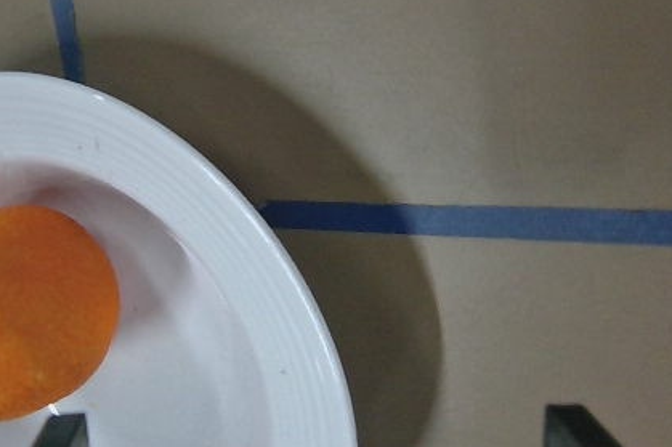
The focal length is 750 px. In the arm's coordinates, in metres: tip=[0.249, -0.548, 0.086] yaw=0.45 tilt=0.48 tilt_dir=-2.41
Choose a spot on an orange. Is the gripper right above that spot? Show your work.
Orange: pixel (2, 310)
Where the gripper would land: (413, 285)
Error right in the picture ≈ -0.113 m
Error up in the picture ≈ -0.004 m
Picture right, in the arm's axes = (cos(yaw), sin(yaw)) = (cos(0.45), sin(0.45)) = (0.900, 0.435)
Picture up, in the arm's axes = (-sin(yaw), cos(yaw)) = (-0.435, 0.900)
Move = error right × picture right + error up × picture up = -0.113 × (0.900, 0.435) + (-0.004) × (-0.435, 0.900) = (-0.100, -0.053) m
Target = tip + move = (0.249, -0.548) + (-0.100, -0.053) = (0.149, -0.601) m
Length of the move = √((-0.100)² + (-0.053)²) = 0.113 m
Lined up (within 0.02 m)? 0.113 ≥ 0.02, so no
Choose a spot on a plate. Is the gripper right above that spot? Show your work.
Plate: pixel (215, 404)
Where the gripper would land: (413, 285)
Error right in the picture ≈ -0.071 m
Error up in the picture ≈ -0.058 m
Picture right, in the arm's axes = (cos(yaw), sin(yaw)) = (cos(0.45), sin(0.45)) = (0.900, 0.435)
Picture up, in the arm's axes = (-sin(yaw), cos(yaw)) = (-0.435, 0.900)
Move = error right × picture right + error up × picture up = -0.071 × (0.900, 0.435) + (-0.058) × (-0.435, 0.900) = (-0.039, -0.083) m
Target = tip + move = (0.249, -0.548) + (-0.039, -0.083) = (0.210, -0.631) m
Length of the move = √((-0.039)² + (-0.083)²) = 0.092 m
Lined up (within 0.02 m)? 0.092 ≥ 0.02, so no
